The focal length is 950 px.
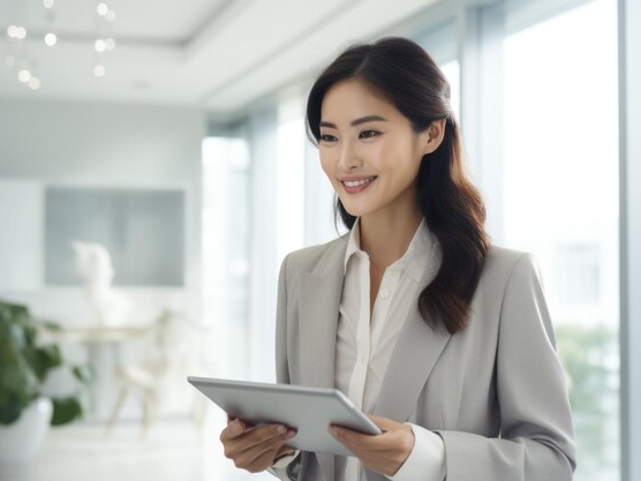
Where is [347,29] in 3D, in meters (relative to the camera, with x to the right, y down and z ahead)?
(0.16, -1.22, 5.50)

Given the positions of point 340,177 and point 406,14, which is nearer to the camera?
point 340,177

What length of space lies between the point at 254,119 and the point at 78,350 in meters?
2.46

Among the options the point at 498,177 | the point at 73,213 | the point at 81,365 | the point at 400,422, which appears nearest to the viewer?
the point at 400,422

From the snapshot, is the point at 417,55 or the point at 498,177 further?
the point at 498,177

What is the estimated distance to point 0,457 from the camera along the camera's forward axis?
6.07 metres

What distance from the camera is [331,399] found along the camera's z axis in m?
1.23

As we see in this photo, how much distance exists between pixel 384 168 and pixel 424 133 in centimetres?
11

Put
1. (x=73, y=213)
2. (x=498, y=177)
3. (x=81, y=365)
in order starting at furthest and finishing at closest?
(x=73, y=213) → (x=81, y=365) → (x=498, y=177)

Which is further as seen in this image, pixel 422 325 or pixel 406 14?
pixel 406 14

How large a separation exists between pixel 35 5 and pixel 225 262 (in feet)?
10.6

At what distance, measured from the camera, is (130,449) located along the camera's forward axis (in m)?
6.88

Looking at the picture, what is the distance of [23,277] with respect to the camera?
7.83 metres

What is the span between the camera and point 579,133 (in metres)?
3.81

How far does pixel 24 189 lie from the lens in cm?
786

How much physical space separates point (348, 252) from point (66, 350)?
6.83 m

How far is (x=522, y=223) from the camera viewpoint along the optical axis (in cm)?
422

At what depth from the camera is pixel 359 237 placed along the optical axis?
1709 mm

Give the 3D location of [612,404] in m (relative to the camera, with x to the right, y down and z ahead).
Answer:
(1.12, 0.62, 3.64)

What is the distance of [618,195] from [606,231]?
0.97ft

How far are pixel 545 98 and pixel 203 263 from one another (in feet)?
16.0

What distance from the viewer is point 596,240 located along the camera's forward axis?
372 centimetres

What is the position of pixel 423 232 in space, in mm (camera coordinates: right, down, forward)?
(177, -14, 1638)
